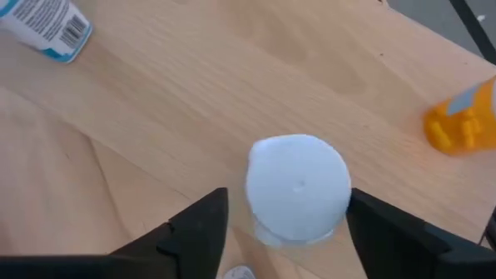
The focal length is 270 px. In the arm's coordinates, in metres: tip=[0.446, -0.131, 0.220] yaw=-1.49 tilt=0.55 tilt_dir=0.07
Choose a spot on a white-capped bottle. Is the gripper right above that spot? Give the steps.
White-capped bottle: at (298, 188)
Where the gripper would land: (290, 197)
Offset right in the image ≈ 0.001 m
Offset up in the image ≈ 0.003 m
Image right, in the arm's axes = (cos(yaw), sin(yaw)) = (cos(-1.49), sin(-1.49)) = (0.081, -0.997)
Image up, in the arm's axes = (-sin(yaw), cos(yaw)) = (0.997, 0.081)
Move = offset right × image right + offset up × image up = 0.001 × (0.081, -0.997) + 0.003 × (0.997, 0.081) = (0.003, -0.001) m
Target = tip + move = (0.446, -0.131) + (0.003, -0.001) = (0.449, -0.132) m
Distance to move = √(0.003² + (-0.001)²) = 0.003 m
Lined up (within 0.02 m)? 0.003 < 0.02, so yes
